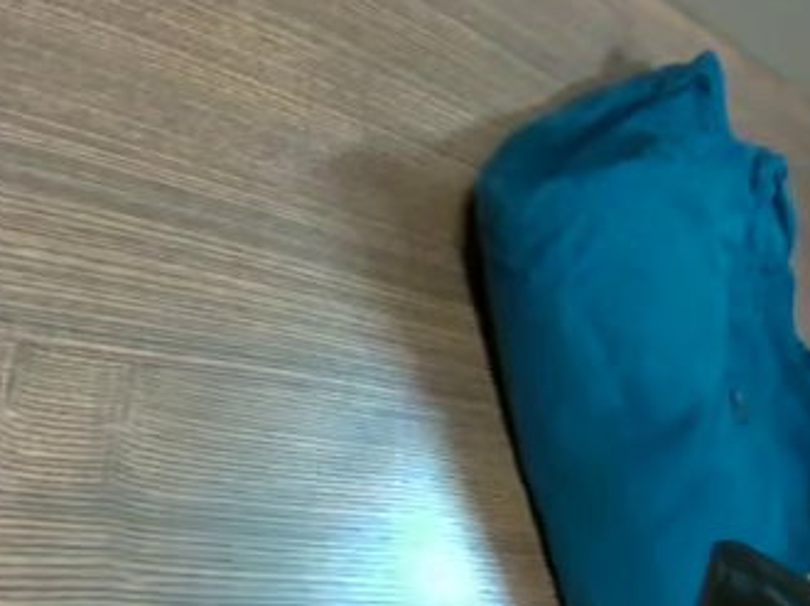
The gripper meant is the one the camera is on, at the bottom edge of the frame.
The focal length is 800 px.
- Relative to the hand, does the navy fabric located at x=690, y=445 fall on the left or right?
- Right.
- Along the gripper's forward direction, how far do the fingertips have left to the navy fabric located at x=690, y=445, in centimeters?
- 21.0 cm.
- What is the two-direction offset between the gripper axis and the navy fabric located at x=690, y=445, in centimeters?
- Right 16.1 cm, down 13.6 cm.
